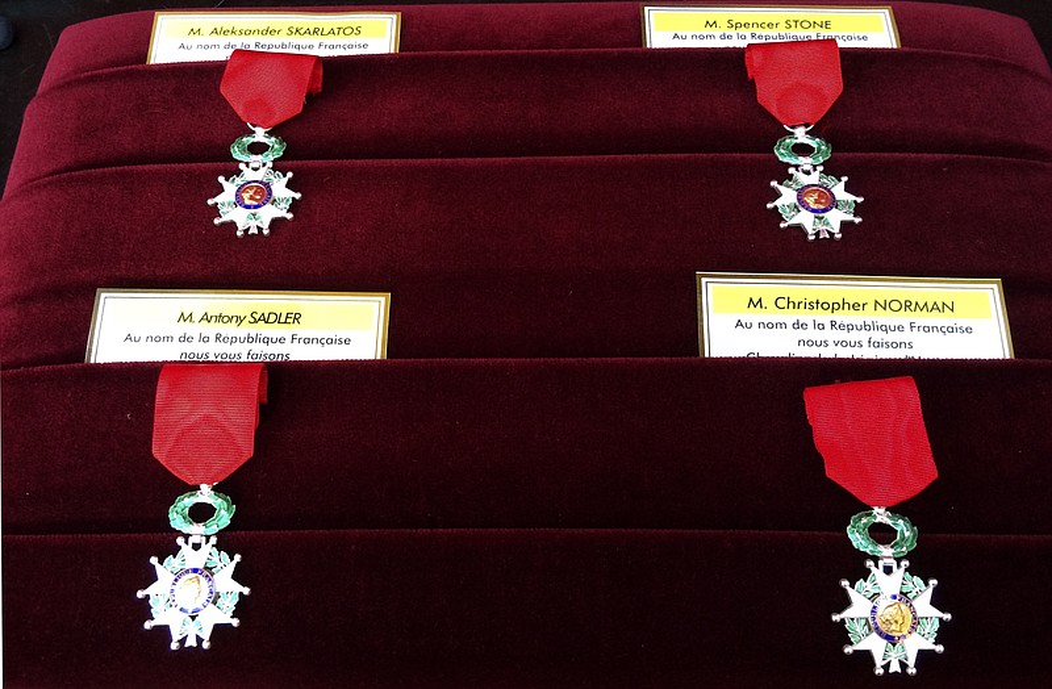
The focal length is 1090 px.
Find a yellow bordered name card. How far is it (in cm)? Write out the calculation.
Location: (852, 317)
Edge pixels: (700, 312), (1007, 320)
Size in the image = √((1007 - 700)² + (320 - 312)²) = 307 px
Actual size ≈ 12.1 cm
Distance = focal length · actual size / size in the image = 1090 · 12.1 / 307 = 43.0 cm
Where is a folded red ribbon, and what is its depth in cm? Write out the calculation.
Location: (872, 438)
Edge pixels: (829, 385), (917, 492)
Size in the image = √((917 - 829)² + (492 - 385)²) = 139 px
Actual size ≈ 5.0 cm
Distance = focal length · actual size / size in the image = 1090 · 5.0 / 139 = 39.2 cm
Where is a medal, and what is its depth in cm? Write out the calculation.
Location: (883, 477)
Edge pixels: (864, 383), (898, 669)
Size in the image = √((898 - 864)² + (669 - 383)²) = 288 px
Actual size ≈ 10.4 cm
Distance = focal length · actual size / size in the image = 1090 · 10.4 / 288 = 39.4 cm
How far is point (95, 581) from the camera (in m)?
0.395
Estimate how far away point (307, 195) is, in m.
0.457
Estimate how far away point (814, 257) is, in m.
0.440
